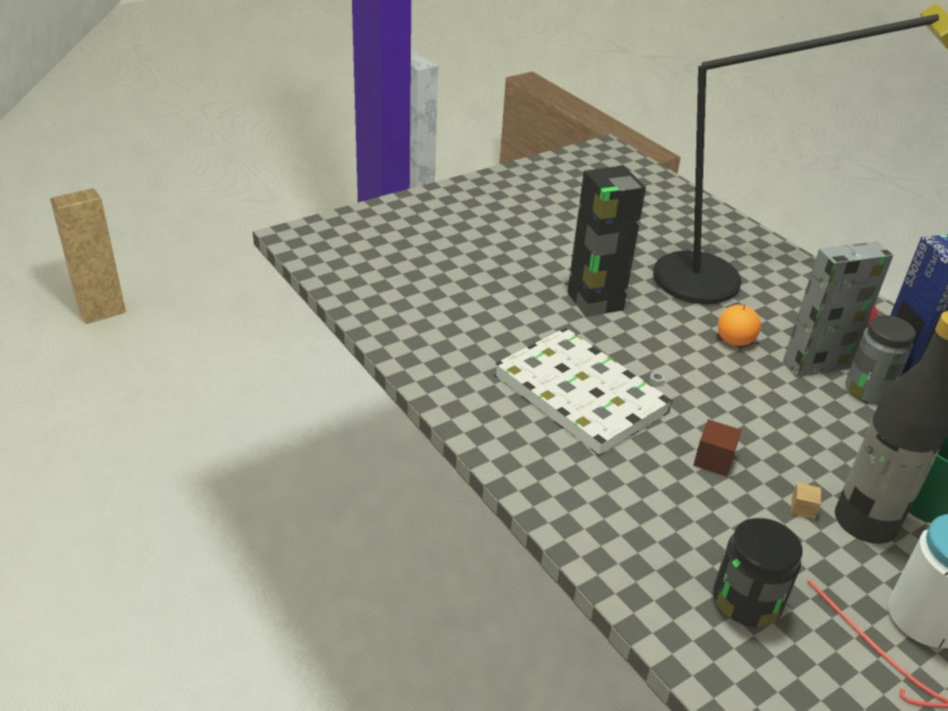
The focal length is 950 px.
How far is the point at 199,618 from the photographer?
6.421 feet

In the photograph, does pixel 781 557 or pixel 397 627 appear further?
pixel 397 627

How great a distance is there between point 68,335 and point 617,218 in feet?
6.176

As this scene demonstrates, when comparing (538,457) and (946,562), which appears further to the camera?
(538,457)

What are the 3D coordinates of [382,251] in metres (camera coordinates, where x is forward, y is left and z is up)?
(1.577, 0.151, 0.173)

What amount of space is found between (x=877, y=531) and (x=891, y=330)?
0.996ft

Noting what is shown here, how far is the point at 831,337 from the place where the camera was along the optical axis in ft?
4.378

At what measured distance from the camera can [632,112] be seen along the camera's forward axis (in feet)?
13.335

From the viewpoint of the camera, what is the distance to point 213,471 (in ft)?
7.500

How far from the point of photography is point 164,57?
4278mm

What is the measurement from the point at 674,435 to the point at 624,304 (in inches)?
11.15

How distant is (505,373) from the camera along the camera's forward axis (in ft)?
4.312

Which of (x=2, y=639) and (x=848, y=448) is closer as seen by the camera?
(x=848, y=448)

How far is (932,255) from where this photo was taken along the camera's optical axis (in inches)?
49.16

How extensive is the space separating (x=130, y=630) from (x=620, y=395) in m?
1.213

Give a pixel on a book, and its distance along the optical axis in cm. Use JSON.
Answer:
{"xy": [583, 390], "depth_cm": 128.6}

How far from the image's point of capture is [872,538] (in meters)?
1.121

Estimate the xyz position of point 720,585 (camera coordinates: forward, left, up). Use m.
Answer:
(1.024, -0.266, -0.248)
